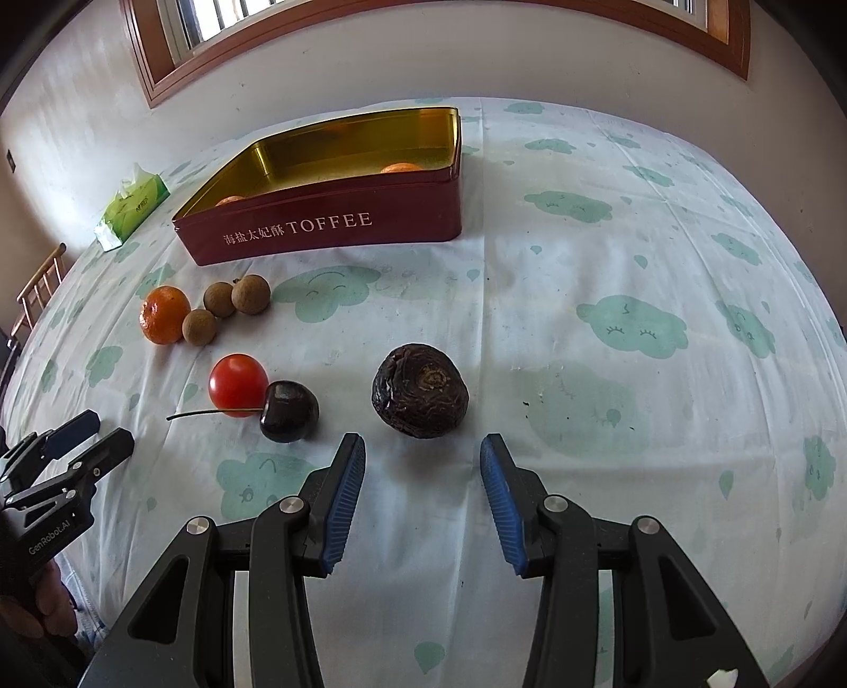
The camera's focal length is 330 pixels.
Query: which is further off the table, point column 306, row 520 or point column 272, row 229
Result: Point column 306, row 520.
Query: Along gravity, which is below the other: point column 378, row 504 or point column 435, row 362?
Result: Point column 378, row 504.
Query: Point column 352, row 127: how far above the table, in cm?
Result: Roughly 3.5 cm.
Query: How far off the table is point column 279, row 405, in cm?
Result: Roughly 2.0 cm.
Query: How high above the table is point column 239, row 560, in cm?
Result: Roughly 5.6 cm.
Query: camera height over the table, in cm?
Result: Roughly 12.9 cm.
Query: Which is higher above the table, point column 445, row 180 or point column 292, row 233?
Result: Point column 445, row 180.
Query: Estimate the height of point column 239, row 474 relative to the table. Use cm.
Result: Roughly 0.0 cm.
